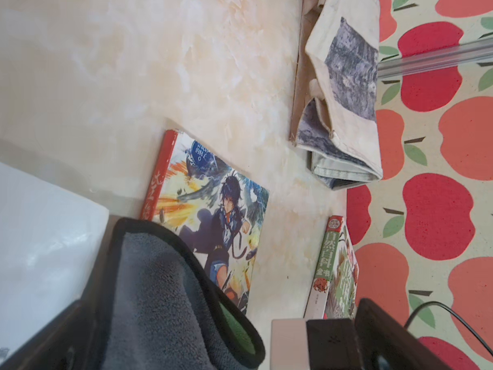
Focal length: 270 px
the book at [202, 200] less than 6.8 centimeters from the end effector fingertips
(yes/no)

No

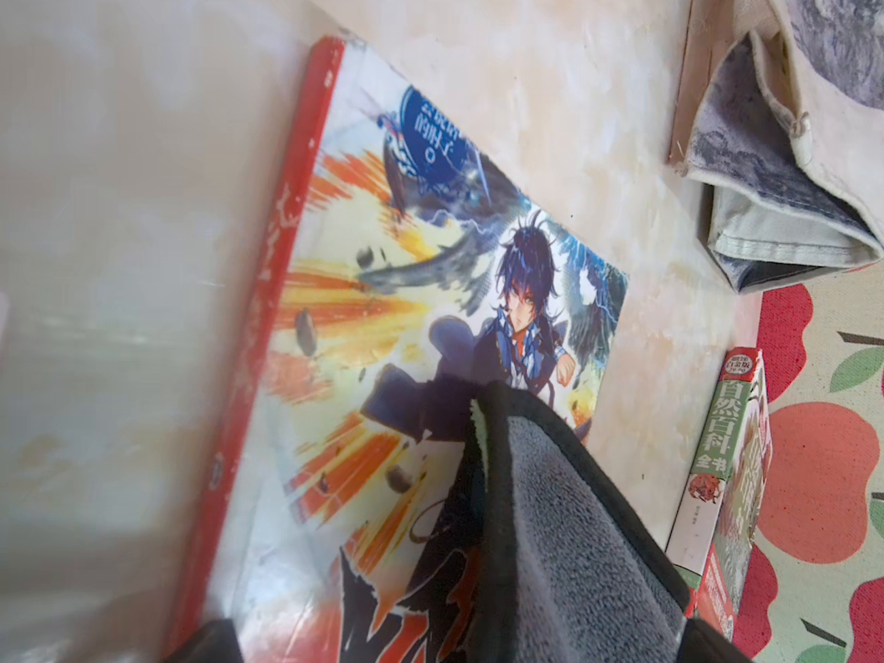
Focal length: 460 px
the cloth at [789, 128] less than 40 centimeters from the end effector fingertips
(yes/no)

Yes

